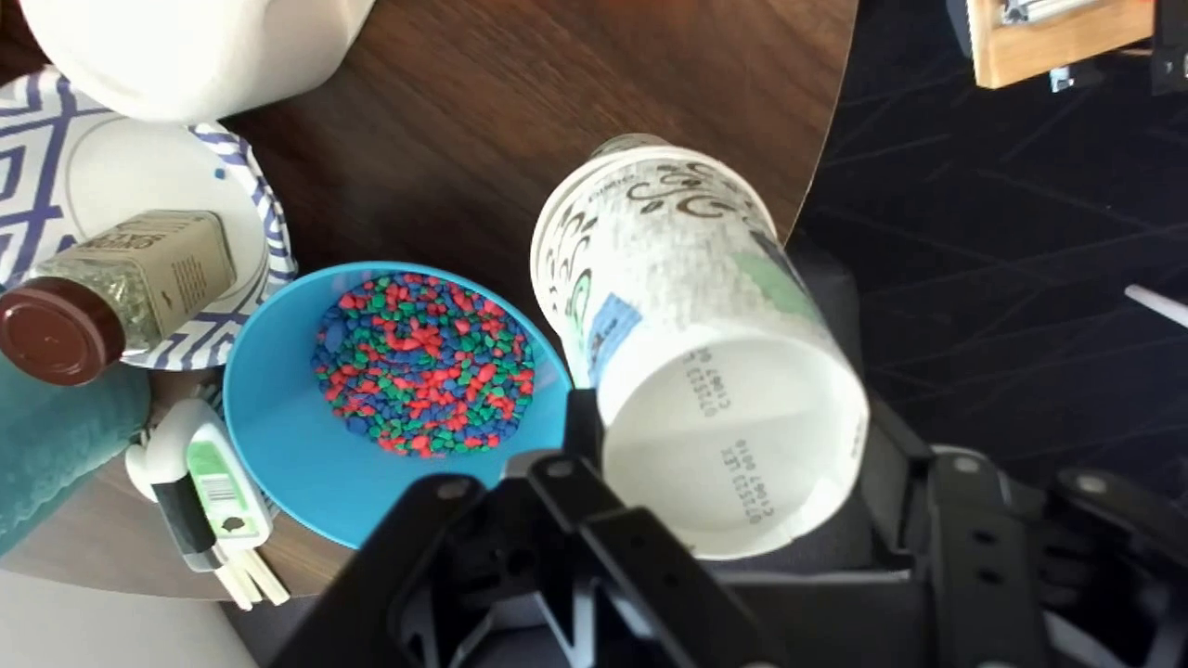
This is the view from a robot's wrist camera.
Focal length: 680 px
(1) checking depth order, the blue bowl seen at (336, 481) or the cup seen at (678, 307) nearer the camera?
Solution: Going with the cup.
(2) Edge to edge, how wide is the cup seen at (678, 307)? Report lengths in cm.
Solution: Close to 5.7 cm.
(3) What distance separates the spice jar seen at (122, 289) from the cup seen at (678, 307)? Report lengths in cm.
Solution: I get 25.7 cm.
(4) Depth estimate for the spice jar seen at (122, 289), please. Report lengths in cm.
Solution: That's 28.6 cm.
